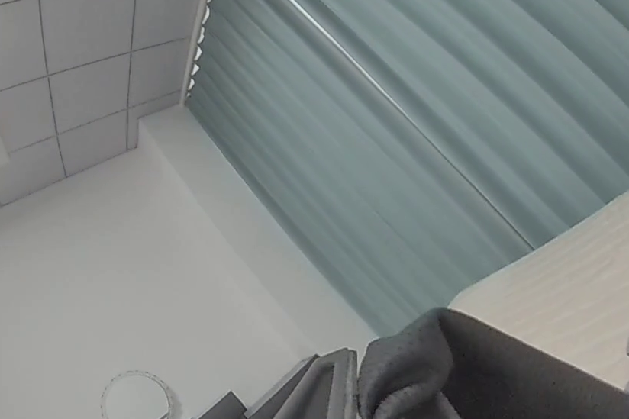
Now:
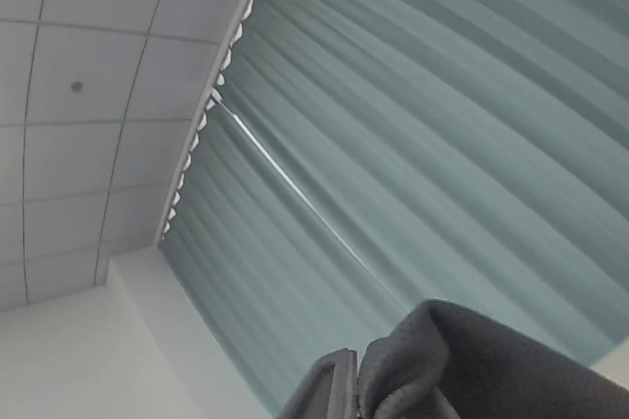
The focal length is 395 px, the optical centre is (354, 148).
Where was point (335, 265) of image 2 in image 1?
[363, 102]
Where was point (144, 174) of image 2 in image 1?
[164, 31]
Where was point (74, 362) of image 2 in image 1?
[117, 224]
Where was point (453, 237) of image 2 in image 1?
[482, 70]
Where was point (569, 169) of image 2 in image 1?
[602, 4]
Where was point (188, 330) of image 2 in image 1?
[222, 179]
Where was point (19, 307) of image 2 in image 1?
[58, 182]
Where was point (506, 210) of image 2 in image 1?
[537, 43]
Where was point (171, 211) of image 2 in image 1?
[194, 66]
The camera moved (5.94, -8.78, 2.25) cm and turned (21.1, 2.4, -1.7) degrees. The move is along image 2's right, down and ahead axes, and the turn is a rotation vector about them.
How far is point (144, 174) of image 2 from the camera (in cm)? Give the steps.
Match in image 1: (164, 31)
Lens distortion: too large to triangulate
Depth by eye ≈ 267.5 cm
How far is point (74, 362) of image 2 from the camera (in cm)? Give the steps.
Match in image 1: (117, 224)
Lens distortion: too large to triangulate
Depth by eye ≈ 240.0 cm
